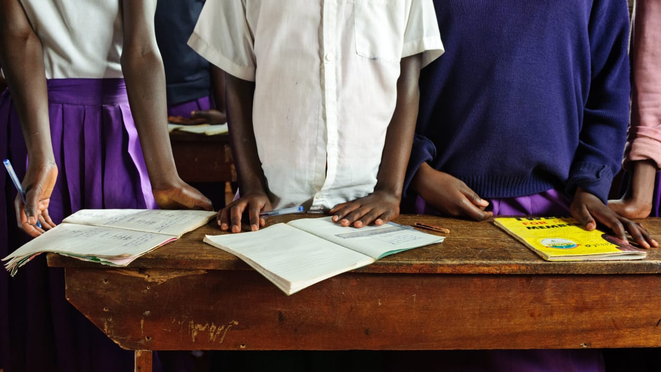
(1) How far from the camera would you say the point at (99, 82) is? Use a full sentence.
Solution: From the lens, the point at (99, 82) is about 126.8 cm away.
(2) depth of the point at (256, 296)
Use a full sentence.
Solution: As far as I can tell, the point at (256, 296) is 99.4 cm from the camera.
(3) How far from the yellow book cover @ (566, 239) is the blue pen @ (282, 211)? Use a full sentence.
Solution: Measured point to point, the blue pen @ (282, 211) and the yellow book cover @ (566, 239) are 47.2 cm apart.
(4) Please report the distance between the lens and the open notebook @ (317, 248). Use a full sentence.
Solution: The camera is separated from the open notebook @ (317, 248) by 99.6 cm.
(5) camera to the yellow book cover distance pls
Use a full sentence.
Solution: The yellow book cover lies at roughly 108.6 cm from the camera.
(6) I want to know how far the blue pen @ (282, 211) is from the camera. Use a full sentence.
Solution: From where the picture was taken, the blue pen @ (282, 211) is about 118.8 cm away.
